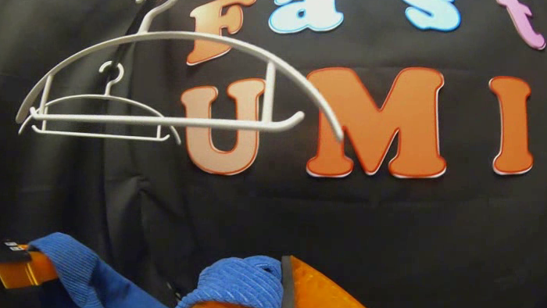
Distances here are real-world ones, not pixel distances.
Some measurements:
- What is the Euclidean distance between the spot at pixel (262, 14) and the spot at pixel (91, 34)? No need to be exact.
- They're about 67 cm apart.
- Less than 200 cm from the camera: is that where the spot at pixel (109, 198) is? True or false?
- true
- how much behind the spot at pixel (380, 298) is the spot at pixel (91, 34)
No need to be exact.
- Depth difference is 10 cm.
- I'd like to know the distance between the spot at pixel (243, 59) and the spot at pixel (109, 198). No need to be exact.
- Estimated: 79 cm.
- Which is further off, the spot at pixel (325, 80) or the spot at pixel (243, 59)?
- The spot at pixel (243, 59) is more distant.
